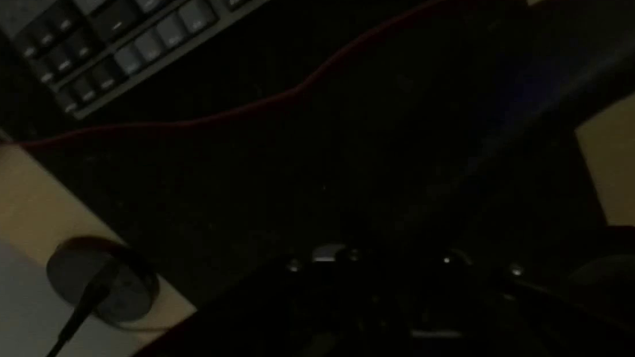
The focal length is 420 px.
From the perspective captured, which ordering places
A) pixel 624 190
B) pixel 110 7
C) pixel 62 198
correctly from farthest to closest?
1. pixel 62 198
2. pixel 624 190
3. pixel 110 7

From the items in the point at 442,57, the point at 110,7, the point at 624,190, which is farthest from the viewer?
the point at 624,190

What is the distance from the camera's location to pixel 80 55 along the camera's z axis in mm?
278

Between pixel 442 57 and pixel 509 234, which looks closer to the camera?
pixel 442 57

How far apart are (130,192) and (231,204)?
97 mm

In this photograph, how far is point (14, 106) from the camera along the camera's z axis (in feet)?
1.146

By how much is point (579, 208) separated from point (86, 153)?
1.378 ft

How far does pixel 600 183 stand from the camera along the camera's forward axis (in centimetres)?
33.7

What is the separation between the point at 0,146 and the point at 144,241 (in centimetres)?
15.3

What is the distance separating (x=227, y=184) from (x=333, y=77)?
13.6 centimetres

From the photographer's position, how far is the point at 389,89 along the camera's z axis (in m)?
0.307

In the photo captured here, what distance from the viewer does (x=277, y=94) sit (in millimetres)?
317

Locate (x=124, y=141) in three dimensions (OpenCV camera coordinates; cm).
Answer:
(-16.5, -3.1, 35.6)

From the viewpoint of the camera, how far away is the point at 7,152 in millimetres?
379

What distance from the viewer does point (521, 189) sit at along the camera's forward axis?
343 mm

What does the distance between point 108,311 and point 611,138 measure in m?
0.512

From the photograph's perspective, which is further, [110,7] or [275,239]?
[275,239]

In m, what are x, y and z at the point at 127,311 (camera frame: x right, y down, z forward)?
(-0.215, 0.151, 0.466)

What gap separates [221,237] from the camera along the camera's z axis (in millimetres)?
408

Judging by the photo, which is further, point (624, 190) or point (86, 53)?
point (624, 190)

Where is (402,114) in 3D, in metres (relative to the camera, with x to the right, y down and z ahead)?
(0.063, -0.048, 0.317)

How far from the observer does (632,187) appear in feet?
1.102

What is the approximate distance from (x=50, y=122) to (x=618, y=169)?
460 millimetres
